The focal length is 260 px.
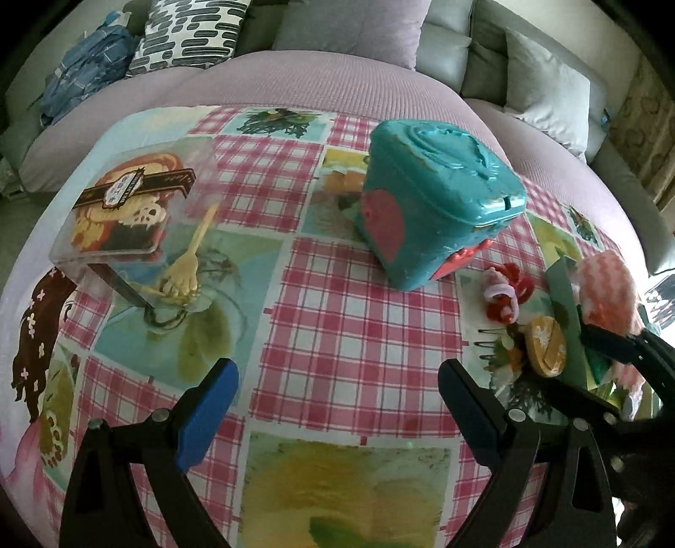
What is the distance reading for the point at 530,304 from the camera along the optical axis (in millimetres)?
180

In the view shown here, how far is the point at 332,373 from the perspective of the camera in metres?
0.135

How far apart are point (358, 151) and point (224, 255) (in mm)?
169

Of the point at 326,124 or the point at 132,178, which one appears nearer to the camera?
the point at 132,178

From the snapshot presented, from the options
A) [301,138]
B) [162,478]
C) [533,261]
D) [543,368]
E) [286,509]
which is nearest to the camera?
[162,478]

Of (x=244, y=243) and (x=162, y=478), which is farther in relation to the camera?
(x=244, y=243)

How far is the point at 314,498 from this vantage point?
0.101 metres

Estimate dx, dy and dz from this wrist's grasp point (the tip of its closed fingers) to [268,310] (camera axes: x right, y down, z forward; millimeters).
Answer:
(-40, -23, 18)

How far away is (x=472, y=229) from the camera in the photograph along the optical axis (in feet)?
0.338

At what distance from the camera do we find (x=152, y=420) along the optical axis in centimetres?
6.2

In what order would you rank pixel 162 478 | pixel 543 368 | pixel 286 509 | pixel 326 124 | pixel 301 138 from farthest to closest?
pixel 326 124 > pixel 301 138 > pixel 543 368 > pixel 286 509 > pixel 162 478

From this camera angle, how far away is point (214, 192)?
7.39 inches

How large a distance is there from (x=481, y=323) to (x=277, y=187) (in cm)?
18.9

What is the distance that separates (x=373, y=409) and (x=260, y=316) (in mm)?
83

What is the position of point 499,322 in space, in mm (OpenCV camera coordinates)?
(116, 23, 157)

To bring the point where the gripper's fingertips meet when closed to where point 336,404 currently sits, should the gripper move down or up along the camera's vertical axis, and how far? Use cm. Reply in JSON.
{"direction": "down", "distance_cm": 2.5}

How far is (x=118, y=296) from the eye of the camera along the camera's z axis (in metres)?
0.136

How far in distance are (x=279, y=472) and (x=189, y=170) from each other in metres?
0.165

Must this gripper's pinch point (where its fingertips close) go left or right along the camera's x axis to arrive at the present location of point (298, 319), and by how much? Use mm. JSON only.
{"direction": "left", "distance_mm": 22}

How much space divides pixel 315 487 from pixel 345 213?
0.184 metres

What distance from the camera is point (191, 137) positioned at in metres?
0.223

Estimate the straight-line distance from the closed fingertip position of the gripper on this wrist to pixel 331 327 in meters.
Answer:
0.022

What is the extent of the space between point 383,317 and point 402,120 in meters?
0.119

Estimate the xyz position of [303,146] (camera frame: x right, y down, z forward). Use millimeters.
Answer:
(-33, -144, 230)

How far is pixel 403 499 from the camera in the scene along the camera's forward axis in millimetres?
104

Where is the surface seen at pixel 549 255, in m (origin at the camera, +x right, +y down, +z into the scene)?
(0.238, -0.039, 0.216)

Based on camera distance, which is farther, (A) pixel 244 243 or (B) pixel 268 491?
(A) pixel 244 243
